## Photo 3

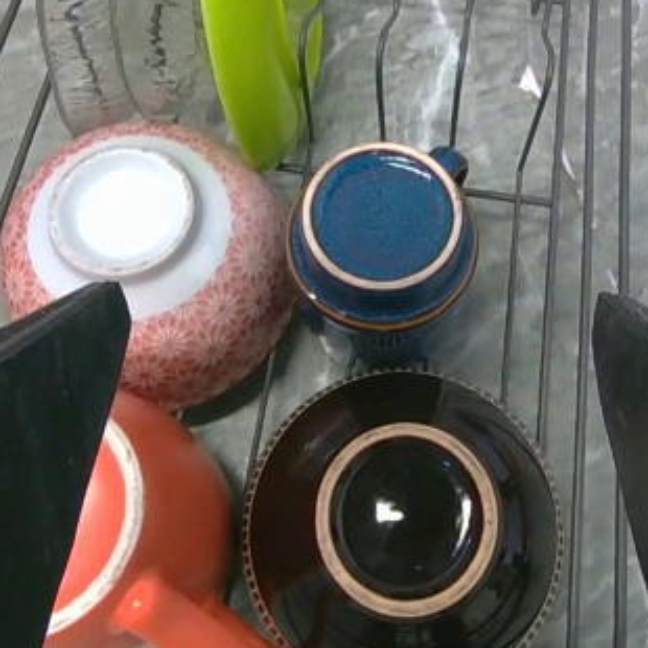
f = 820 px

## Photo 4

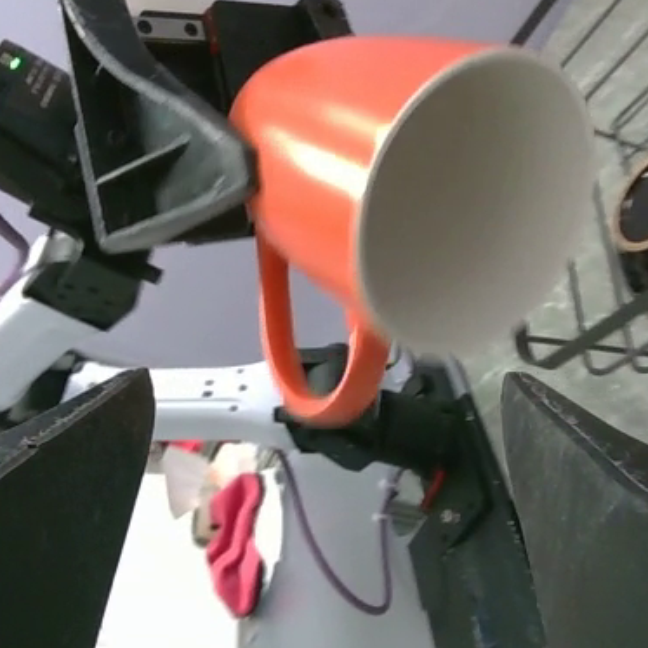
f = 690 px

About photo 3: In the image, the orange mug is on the left.
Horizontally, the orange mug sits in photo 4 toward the right.
